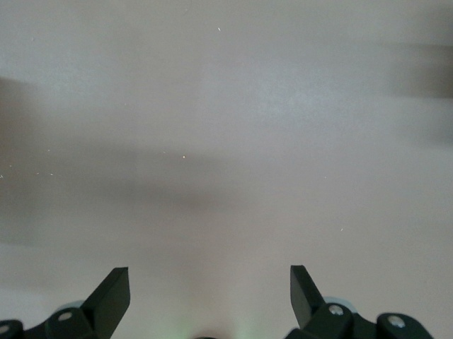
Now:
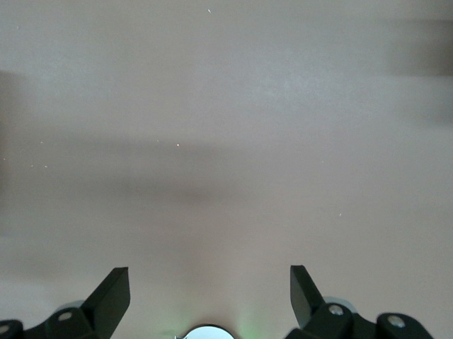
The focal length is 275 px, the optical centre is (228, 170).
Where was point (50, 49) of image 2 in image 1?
[63, 60]
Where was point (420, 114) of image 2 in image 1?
[421, 134]
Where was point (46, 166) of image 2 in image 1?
[52, 173]
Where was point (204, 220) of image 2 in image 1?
[206, 232]
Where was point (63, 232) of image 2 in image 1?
[65, 240]
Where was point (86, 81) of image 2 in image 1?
[96, 92]
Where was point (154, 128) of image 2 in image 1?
[161, 139]
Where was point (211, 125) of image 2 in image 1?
[217, 138]
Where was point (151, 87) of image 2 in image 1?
[160, 100]
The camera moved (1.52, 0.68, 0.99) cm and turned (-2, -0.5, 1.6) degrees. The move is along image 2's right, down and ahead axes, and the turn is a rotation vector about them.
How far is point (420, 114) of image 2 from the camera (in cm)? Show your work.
In image 1: (421, 134)
Lens distortion: small
Corrected for the turn = (421, 134) rotated by (2, 0.5, -1.6) degrees = (424, 118)
Shift in x = 424 - 420 = 4 px, too small to triangulate
Depth by eye ≈ 55.5 cm
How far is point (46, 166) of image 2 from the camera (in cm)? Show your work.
In image 1: (52, 173)
Lens distortion: small
Corrected for the turn = (52, 173) rotated by (2, 0.5, -1.6) degrees = (55, 168)
Shift in x = 55 - 46 = 9 px, too small to triangulate
Depth by eye ≈ 62.3 cm
